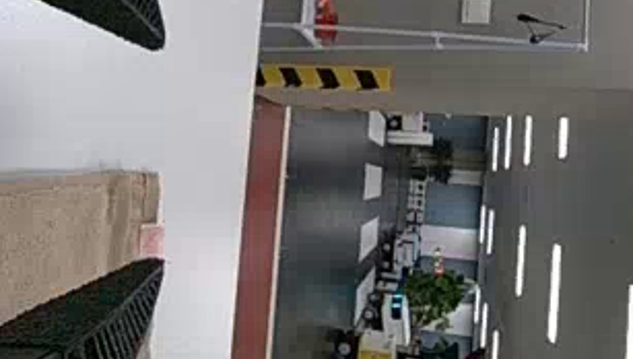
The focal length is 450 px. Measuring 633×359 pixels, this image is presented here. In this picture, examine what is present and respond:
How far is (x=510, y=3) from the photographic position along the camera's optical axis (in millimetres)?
1890

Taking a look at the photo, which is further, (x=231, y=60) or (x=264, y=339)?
(x=264, y=339)

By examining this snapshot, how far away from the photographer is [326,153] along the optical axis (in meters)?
4.310

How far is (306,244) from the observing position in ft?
12.677

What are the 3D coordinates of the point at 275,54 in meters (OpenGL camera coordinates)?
(-0.200, 0.614, -2.173)

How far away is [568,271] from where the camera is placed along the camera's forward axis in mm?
5339

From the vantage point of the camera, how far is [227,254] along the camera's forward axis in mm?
531

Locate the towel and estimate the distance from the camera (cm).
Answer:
(56, 225), 28.2 cm

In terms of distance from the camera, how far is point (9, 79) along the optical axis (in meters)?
0.250

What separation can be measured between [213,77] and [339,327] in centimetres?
539.3

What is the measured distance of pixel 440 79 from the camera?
1.974 m

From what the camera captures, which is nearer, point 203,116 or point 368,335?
point 203,116

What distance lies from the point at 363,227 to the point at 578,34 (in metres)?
5.227

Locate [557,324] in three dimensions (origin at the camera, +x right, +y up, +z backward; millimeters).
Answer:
(3104, -1869, -5672)

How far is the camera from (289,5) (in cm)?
216.0

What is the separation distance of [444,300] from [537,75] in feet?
25.460

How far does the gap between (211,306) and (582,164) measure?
5.556 m

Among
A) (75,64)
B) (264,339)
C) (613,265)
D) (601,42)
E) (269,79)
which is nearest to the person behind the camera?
(75,64)
